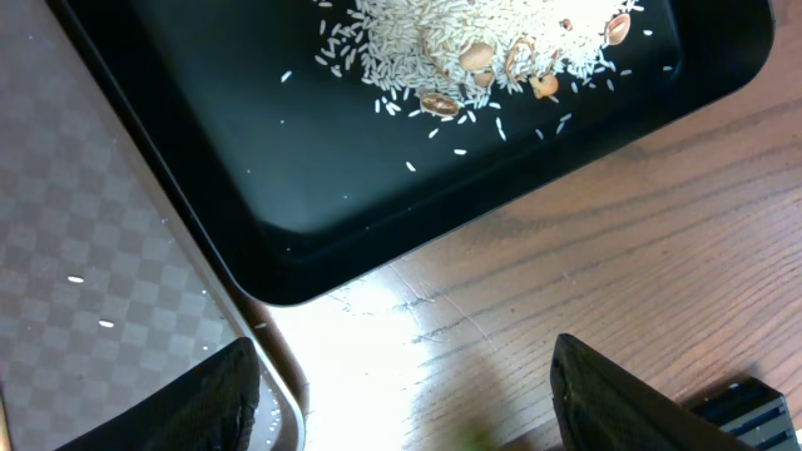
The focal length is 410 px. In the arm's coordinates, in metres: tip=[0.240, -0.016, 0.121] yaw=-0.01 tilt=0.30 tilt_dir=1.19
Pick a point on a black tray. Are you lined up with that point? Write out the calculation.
Black tray: at (302, 201)
Spot straight below the gripper: (374, 266)
Error right in the image ≈ -0.036 m
Error up in the image ≈ 0.028 m
Image right, in the arm's axes = (cos(yaw), sin(yaw)) = (cos(-0.01), sin(-0.01)) = (1.000, -0.010)
Image up, in the arm's axes = (-sin(yaw), cos(yaw)) = (0.010, 1.000)
Move = error right * image right + error up * image up = -0.036 * (1.000, -0.010) + 0.028 * (0.010, 1.000) = (-0.036, 0.028) m
Goal = tip + move = (0.240, -0.016) + (-0.036, 0.028) = (0.204, 0.012) m
Length of the move = sqrt((-0.036)^2 + 0.028^2) = 0.046 m
Lined up (within 0.02 m)? 0.046 >= 0.02, so no
